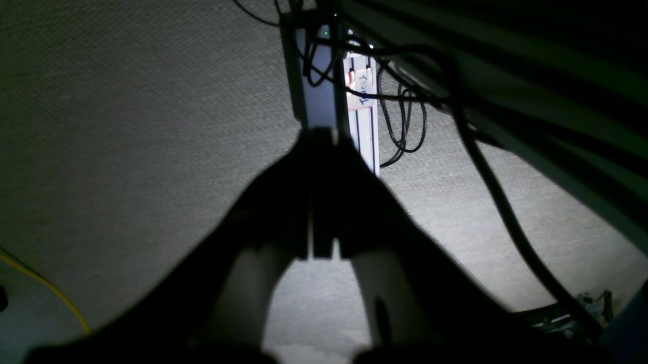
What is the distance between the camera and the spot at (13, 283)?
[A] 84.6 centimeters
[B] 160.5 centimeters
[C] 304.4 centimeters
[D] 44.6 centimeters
[A]
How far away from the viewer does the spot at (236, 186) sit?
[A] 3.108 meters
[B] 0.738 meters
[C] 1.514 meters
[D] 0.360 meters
[B]
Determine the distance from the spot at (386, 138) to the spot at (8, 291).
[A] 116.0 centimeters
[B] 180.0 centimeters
[A]
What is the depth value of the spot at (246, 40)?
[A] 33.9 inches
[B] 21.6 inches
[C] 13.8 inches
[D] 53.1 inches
[B]
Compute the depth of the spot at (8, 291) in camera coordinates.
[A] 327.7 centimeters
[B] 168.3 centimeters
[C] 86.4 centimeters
[C]
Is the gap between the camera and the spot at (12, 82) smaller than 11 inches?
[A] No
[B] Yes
[A]
